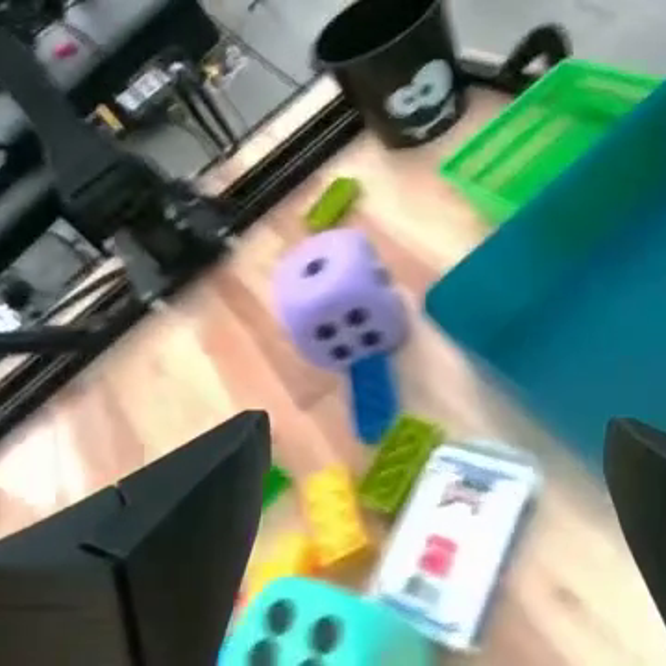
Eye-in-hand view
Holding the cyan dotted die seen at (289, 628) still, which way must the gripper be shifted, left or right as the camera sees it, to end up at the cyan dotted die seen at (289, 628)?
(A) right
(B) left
B

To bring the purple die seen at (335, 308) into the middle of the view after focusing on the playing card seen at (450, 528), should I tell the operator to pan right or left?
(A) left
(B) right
A

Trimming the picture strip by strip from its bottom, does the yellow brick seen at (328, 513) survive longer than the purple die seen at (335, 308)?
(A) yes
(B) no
B

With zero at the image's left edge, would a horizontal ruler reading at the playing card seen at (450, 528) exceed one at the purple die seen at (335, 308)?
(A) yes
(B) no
A

